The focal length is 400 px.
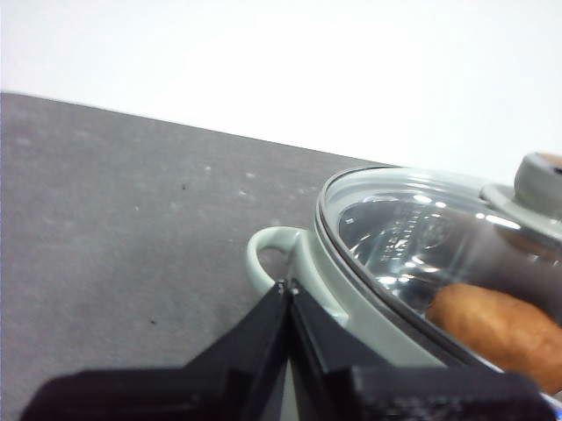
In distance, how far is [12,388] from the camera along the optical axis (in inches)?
9.12

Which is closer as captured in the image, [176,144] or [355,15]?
[176,144]

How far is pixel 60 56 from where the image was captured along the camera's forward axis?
2.144 ft

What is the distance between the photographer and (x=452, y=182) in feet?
1.017

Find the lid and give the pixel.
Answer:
[413,238]

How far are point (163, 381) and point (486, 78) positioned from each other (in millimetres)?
890

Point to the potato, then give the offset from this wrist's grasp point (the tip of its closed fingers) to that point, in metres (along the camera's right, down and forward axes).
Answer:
(500, 329), offset (0.125, 0.043, 0.103)

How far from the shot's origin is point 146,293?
1.075 ft

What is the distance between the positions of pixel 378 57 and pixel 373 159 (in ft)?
0.672

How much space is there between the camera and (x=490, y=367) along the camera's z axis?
12.8 cm

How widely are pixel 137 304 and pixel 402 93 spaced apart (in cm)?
65.4

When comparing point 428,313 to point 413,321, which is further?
point 428,313

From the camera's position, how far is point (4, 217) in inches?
14.42

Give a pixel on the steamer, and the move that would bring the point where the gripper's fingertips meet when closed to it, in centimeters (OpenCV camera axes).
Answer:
[351,307], offset (2.7, 1.3, 3.4)

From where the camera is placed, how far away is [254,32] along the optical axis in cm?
68.4

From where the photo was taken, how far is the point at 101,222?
1.304 feet

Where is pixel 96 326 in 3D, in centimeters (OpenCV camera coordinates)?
(-13.7, 8.3, 28.6)

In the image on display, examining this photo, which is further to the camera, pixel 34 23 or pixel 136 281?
pixel 34 23

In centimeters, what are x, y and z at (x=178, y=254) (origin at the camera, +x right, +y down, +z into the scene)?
(-10.5, 4.2, 38.4)

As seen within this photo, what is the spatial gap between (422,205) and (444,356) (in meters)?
0.186
